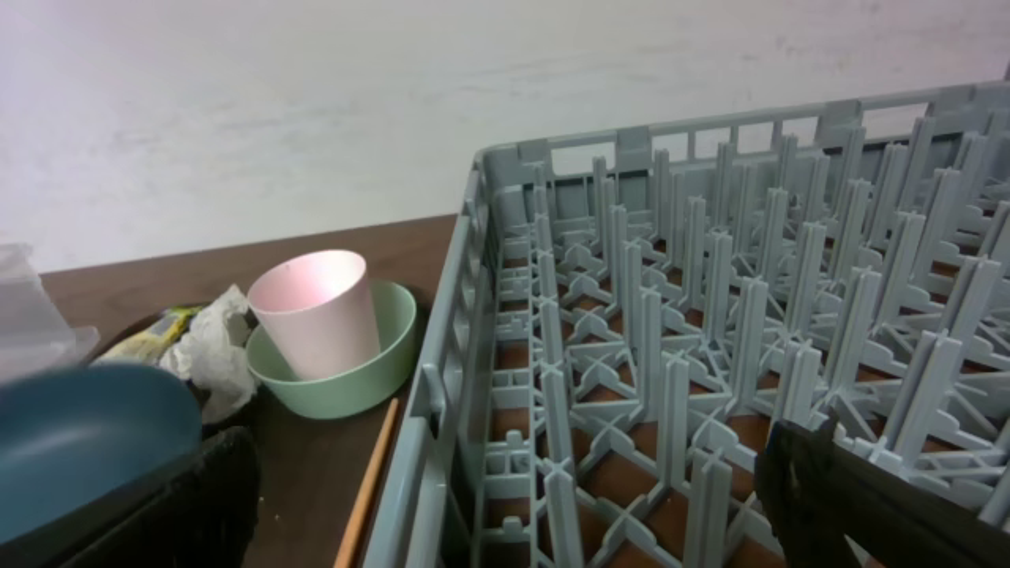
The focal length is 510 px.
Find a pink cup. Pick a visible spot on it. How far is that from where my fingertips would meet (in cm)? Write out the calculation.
Where the fingertips would meet: pixel (499, 469), depth ≈ 9.5 cm
Pink cup: pixel (332, 325), depth ≈ 30.8 cm
Ahead = object depth − fingertip depth = 30.8 − 9.5 = 21.3 cm
Right of the fingertips ≈ -10.1 cm
Down from the fingertips ≈ -0.8 cm
Total distance = √(ahead² + right² + down²) = √(21.3² + (-10.1)² + (-0.8)²) = 23.6 cm
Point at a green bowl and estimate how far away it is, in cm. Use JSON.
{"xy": [335, 396], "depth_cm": 31.6}
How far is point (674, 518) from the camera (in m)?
0.248
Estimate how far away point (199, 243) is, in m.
0.646
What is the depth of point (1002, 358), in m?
0.287
